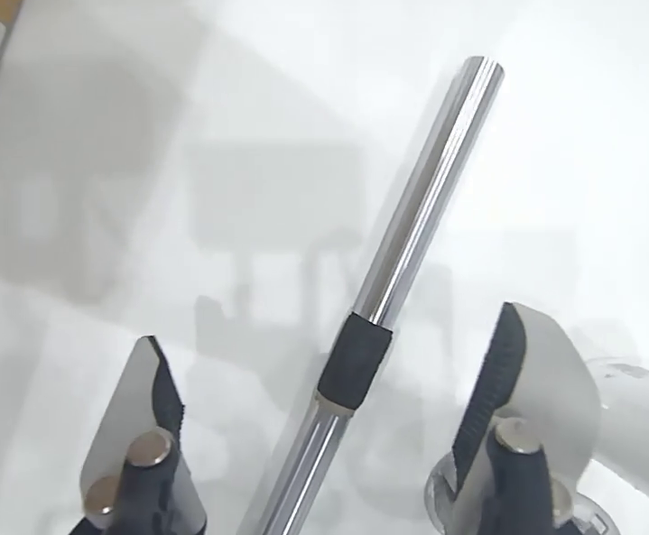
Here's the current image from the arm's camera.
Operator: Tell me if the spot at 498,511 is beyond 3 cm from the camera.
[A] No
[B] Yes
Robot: [B]
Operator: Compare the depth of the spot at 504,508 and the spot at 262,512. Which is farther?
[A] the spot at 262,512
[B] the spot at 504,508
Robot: [A]
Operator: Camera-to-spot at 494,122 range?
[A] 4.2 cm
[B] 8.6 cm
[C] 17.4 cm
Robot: [C]
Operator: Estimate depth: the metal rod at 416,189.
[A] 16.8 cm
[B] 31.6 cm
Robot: [A]
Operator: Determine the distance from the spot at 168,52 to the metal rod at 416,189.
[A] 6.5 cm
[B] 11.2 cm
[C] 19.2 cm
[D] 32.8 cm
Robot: [B]
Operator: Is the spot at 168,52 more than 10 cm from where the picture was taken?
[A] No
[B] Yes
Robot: [B]
